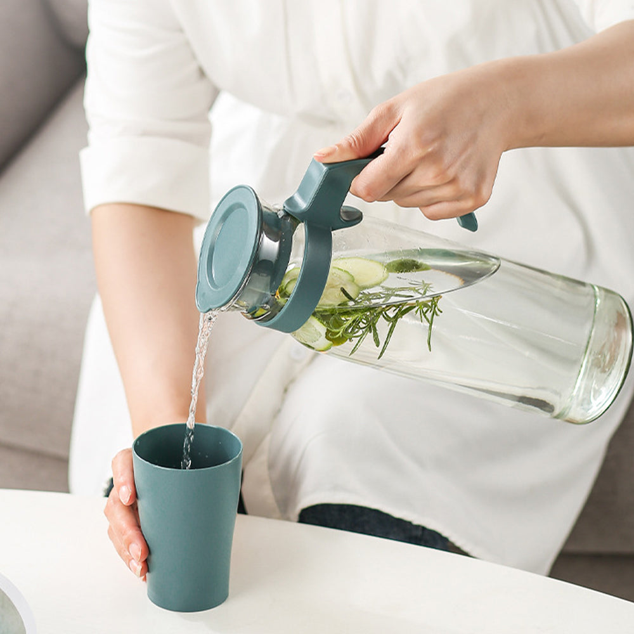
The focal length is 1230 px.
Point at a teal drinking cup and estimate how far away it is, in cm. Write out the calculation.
Pixel: (188, 513)
Edges: (183, 423), (188, 611)
Size in the image = √((188 − 183)² + (611 − 423)²) = 188 px
Real size ≈ 12.0 cm
Distance from the camera = focal length × real size ÷ size in the image = 1230 × 12.0 ÷ 188 = 78.5 cm
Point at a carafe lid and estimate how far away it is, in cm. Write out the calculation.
Pixel: (229, 248)
Edges: (205, 312), (246, 186)
Size in the image = √((246 − 205)² + (312 − 186)²) = 133 px
Real size ≈ 8.1 cm
Distance from the camera = focal length × real size ÷ size in the image = 1230 × 8.1 ÷ 133 = 74.9 cm
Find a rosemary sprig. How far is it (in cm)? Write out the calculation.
Pixel: (373, 314)
Edges: (324, 324), (437, 304)
Size in the image = √((437 − 324)² + (324 − 304)²) = 115 px
Real size ≈ 7.7 cm
Distance from the camera = focal length × real size ÷ size in the image = 1230 × 7.7 ÷ 115 = 82.4 cm
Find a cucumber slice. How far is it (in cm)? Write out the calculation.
Pixel: (362, 271)
Edges: (333, 260), (385, 278)
Size in the image = √((385 − 333)² + (278 − 260)²) = 55 px
Real size ≈ 3.7 cm
Distance from the camera = focal length × real size ÷ size in the image = 1230 × 3.7 ÷ 55 = 82.7 cm
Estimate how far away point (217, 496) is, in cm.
77.1
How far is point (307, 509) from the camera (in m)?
0.978
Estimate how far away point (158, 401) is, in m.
1.029
